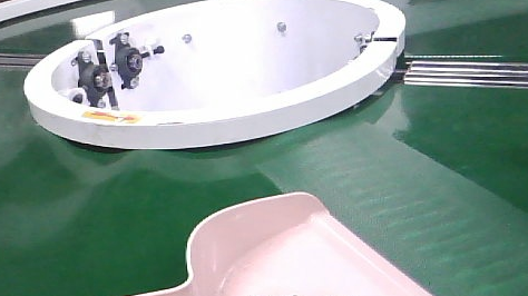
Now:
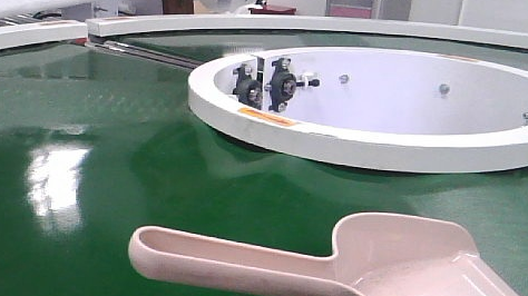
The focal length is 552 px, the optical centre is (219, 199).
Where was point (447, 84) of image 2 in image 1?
[283, 21]
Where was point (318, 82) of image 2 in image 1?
[162, 49]
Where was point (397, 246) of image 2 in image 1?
[254, 231]
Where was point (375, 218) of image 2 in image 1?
[227, 214]
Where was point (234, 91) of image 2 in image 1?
[79, 83]
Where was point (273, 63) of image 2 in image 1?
[111, 42]
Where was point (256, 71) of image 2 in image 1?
[96, 54]
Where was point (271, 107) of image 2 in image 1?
[123, 86]
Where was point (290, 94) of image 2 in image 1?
[138, 68]
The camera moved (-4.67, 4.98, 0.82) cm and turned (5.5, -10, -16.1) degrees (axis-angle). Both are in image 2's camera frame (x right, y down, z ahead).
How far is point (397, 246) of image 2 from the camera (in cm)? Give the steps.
Match in image 1: (254, 231)
Lens distortion: small
With the camera's turn undone = (254, 231) rotated by (-5.5, 10, 16.1) degrees = (334, 308)
Shift in x = 334 - 397 = -63 px
Pixels from centre = 334 - 219 = 115 px
Depth = (focal length * move right - pixels from centre * move ahead) / shift = (552 * (-4.67) - 115 * 0.82) / (-63) = (-2577.84 - 94.3) / (-63) = -2672.14 / (-63) = 42.4 cm
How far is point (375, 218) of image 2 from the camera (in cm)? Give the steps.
Match in image 1: (227, 214)
Lens distortion: small
With the camera's turn undone = (227, 214) rotated by (-5.5, 10, 16.1) degrees = (312, 283)
Shift in y = 283 - 218 = 65 px
Pixels from centre = 283 - 199 = 84 px
Depth = (focal length * move down - pixels from centre * move ahead) / shift = (552 * 4.98 - 84 * 0.82) / 65 = (2748.96 - 68.88) / 65 = 2680.08 / 65 = 41.2 cm
